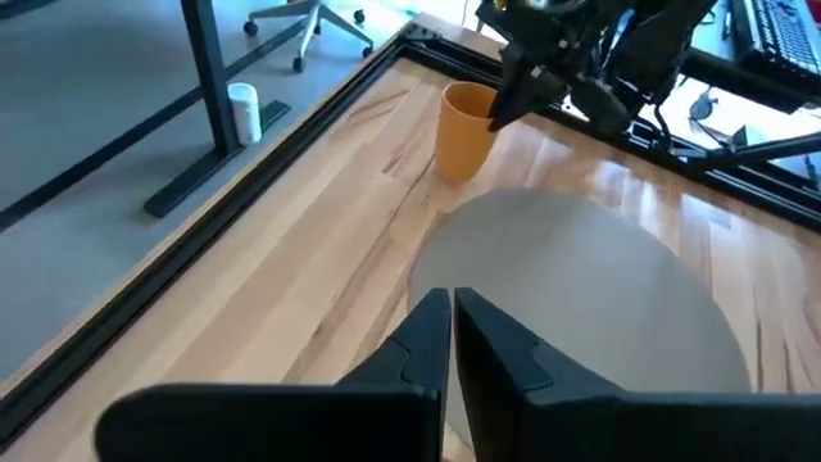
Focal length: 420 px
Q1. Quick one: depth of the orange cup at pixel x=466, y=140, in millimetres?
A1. 481

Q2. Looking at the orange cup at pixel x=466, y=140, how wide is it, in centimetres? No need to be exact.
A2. 7

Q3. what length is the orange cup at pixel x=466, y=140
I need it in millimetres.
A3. 121

